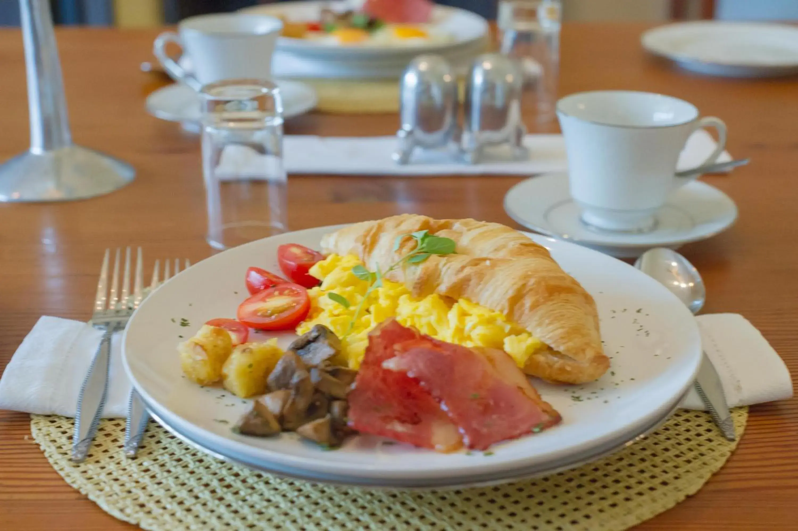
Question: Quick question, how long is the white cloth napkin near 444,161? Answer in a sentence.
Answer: Taking its longest dimension, the white cloth napkin near 444,161 measures about 37.1 centimetres.

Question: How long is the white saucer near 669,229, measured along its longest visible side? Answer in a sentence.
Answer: End to end, the white saucer near 669,229 spans about 14.7 centimetres.

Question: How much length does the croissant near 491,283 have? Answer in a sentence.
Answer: The span of the croissant near 491,283 along its longest direction is 14.3 centimetres.

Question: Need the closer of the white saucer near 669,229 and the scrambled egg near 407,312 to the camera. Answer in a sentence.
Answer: The nearer to the camera, of the white saucer near 669,229 and the scrambled egg near 407,312, is the scrambled egg.

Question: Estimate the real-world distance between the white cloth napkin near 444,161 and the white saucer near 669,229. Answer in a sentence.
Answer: The white saucer near 669,229 lies at a distance from the white cloth napkin near 444,161 of about 22.5 centimetres.

